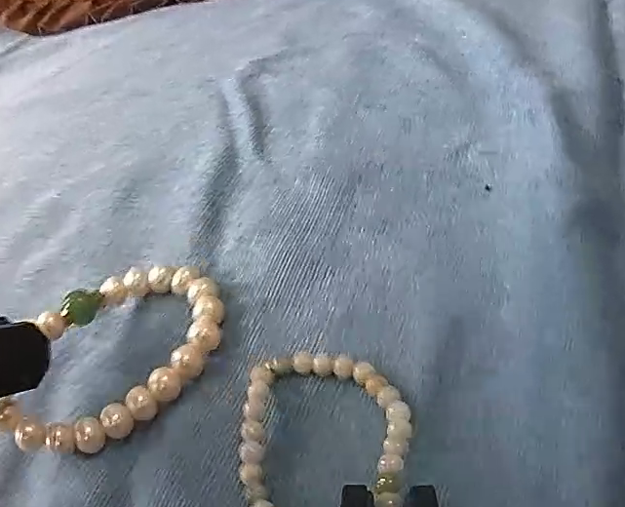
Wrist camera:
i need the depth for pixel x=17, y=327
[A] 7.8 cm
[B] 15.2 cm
B
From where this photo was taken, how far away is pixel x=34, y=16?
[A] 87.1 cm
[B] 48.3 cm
B
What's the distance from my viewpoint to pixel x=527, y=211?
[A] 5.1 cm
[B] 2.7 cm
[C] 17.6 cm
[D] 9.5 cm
C
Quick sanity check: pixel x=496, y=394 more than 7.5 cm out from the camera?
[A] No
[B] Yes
B
